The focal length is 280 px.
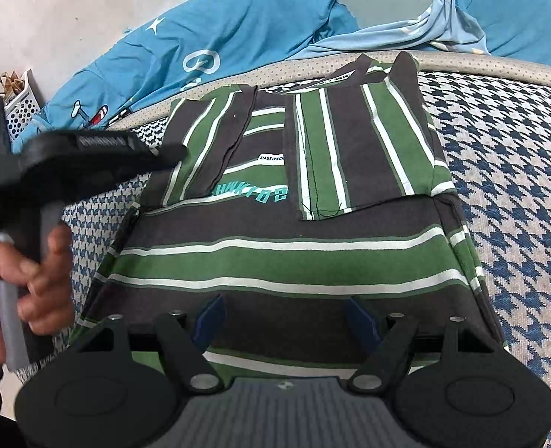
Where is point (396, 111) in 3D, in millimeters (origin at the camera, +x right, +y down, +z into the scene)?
(104, -99, 211)

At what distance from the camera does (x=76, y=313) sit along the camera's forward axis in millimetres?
249

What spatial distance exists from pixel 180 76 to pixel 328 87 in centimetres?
28.4

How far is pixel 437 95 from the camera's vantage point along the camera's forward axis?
0.777 ft

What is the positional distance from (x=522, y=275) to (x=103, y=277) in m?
0.369

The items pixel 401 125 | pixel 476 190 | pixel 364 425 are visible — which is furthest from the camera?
pixel 401 125

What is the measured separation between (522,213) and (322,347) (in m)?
0.177

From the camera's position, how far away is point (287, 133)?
0.874ft

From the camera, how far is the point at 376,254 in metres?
0.174

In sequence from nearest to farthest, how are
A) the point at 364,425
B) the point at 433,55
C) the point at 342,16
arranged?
the point at 364,425
the point at 433,55
the point at 342,16

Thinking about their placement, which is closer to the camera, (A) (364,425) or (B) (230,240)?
(A) (364,425)

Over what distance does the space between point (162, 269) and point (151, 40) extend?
1.372 feet

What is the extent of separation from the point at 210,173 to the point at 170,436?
26.0cm

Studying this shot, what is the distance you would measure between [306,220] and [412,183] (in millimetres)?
83

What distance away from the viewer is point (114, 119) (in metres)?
0.494

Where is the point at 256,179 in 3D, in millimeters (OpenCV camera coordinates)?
(-17, -40, 246)

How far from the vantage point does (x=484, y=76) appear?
0.243m

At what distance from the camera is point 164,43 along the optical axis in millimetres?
380

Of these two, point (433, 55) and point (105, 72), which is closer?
point (433, 55)

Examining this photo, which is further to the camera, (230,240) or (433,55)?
(433,55)

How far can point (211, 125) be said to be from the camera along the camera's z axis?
0.318 meters

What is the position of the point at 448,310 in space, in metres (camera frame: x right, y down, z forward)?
(0.097, 0.048, 0.128)

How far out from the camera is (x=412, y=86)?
21.6 centimetres
